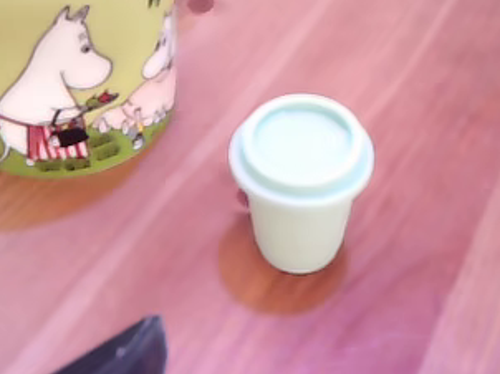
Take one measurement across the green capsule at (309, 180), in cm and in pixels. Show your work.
True size ~ 4.8 cm
Edges: (281, 96), (335, 256)
Size in pixels = sqrt((335 - 281)**2 + (256 - 96)**2) = 169 px
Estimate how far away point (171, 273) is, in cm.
20.8
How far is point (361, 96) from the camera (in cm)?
26.3
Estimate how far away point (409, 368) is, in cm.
19.3
